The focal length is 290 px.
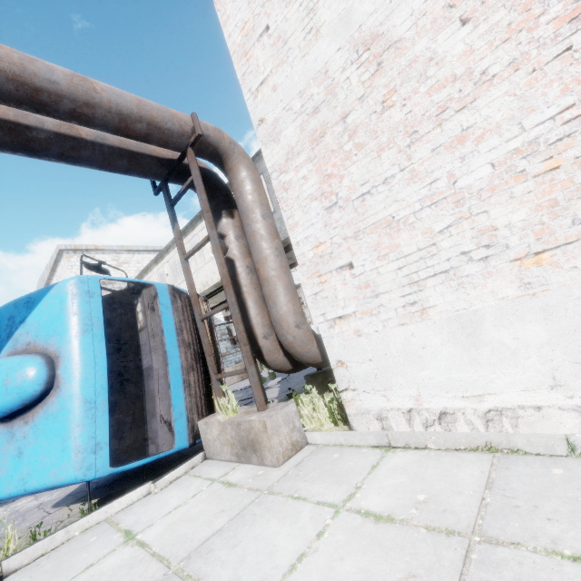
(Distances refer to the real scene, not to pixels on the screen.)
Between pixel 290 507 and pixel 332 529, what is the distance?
586 mm

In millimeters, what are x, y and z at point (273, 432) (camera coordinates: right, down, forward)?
(-209, 1767, 3613)

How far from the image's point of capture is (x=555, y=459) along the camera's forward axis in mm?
2189

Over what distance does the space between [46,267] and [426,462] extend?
27479 mm

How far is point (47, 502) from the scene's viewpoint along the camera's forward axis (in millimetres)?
5000

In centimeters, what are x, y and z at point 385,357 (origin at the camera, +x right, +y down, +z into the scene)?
(108, 76, 330)

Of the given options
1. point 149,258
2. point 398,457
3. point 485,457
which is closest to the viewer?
point 485,457

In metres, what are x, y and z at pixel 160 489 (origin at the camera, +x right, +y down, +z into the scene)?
(-1.77, 2.70, 3.94)

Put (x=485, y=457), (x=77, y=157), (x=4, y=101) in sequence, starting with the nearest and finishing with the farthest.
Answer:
(x=485, y=457) → (x=4, y=101) → (x=77, y=157)

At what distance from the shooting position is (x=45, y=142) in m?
3.88

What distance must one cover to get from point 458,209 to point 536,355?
1.41 meters

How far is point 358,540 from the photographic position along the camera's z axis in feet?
6.59

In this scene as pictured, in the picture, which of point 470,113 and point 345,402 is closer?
point 470,113

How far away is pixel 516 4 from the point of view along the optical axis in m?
2.29

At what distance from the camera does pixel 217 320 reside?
25.2 meters

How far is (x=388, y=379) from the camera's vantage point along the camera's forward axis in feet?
10.8

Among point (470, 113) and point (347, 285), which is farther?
point (347, 285)

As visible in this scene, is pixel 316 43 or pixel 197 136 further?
pixel 197 136

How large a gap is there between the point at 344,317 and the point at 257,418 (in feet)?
5.60

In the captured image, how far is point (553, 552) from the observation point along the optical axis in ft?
4.98

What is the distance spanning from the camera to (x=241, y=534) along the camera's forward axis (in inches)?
97.7

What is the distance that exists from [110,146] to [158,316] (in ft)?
9.07

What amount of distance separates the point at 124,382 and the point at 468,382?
569 centimetres
